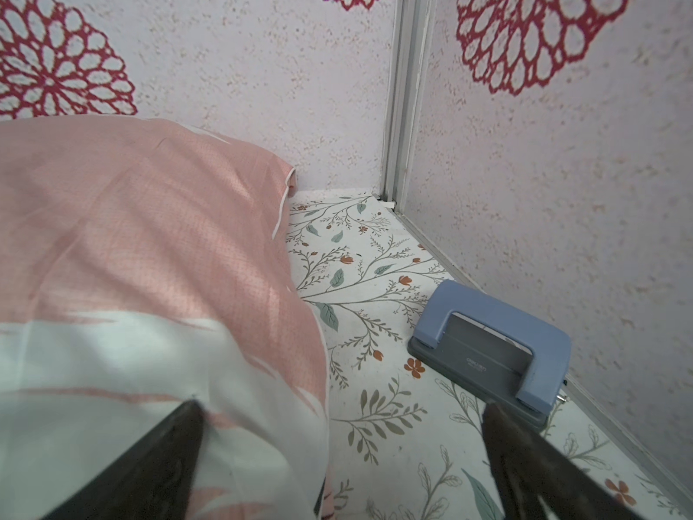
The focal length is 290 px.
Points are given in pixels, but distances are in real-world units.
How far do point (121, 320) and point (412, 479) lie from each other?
7.06 inches

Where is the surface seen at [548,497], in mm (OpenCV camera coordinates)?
(47, 51, 68)

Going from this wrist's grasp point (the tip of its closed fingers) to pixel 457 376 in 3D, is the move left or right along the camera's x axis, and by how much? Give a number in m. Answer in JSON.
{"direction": "right", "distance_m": 0.087}

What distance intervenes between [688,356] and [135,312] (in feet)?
1.14

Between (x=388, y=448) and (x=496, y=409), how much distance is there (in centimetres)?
12.9

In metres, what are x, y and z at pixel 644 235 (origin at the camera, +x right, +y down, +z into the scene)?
(0.229, -0.018, 0.225)

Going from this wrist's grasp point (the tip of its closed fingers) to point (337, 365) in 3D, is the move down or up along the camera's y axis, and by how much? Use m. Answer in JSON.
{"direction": "down", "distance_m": 0.032}

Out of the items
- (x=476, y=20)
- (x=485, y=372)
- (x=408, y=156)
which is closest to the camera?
(x=485, y=372)

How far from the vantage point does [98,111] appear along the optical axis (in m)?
0.36

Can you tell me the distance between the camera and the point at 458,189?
15.84 inches

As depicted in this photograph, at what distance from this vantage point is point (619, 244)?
0.24m

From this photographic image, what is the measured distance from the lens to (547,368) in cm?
19.9

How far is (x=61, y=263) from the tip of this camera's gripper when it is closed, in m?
0.12

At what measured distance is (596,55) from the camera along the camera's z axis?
0.760 ft

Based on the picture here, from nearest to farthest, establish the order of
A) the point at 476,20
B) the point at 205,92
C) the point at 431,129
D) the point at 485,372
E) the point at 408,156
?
the point at 485,372
the point at 476,20
the point at 205,92
the point at 431,129
the point at 408,156

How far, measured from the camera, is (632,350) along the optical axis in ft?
0.81

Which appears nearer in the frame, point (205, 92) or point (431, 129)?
point (205, 92)

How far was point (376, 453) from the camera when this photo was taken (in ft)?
0.63

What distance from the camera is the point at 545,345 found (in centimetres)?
20.5

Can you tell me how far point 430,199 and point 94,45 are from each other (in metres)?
0.47

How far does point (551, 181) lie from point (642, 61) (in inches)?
3.86

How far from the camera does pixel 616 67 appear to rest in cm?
22.2

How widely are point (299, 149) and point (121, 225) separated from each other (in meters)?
0.37

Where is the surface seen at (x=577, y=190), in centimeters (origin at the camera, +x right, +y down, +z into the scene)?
(20.8, -5.9, 26.3)

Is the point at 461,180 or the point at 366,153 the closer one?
the point at 461,180

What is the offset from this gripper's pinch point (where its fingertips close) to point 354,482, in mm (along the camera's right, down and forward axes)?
(5, 78, 84)
